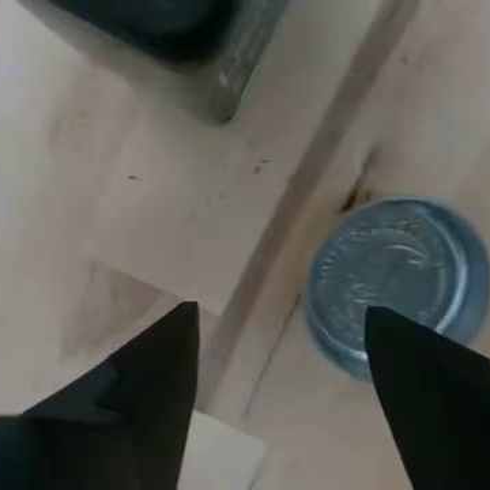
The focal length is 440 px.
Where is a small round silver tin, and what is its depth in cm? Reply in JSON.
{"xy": [392, 283], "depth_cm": 12.8}
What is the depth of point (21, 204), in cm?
12.7
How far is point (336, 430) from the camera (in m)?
0.143
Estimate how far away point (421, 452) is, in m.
0.079
